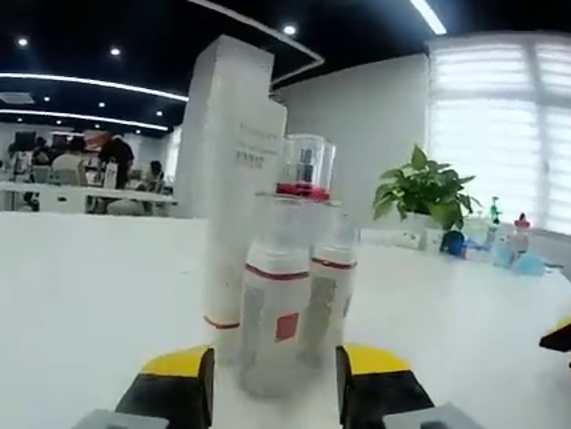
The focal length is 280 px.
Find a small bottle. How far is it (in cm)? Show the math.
Pixel: (277, 287)
Endpoints: (242, 294), (307, 299)
Size in the image = √((307 − 242)² + (299 − 294)²) = 65 px
Actual size ≈ 3.4 cm
Distance from the camera = focal length × actual size ÷ size in the image = 280 × 3.4 ÷ 65 = 14.6 cm
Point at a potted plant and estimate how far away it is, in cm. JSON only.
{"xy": [425, 187], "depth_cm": 87.7}
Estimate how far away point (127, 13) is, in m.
2.158
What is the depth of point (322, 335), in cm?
16.9
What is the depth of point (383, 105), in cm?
241.1
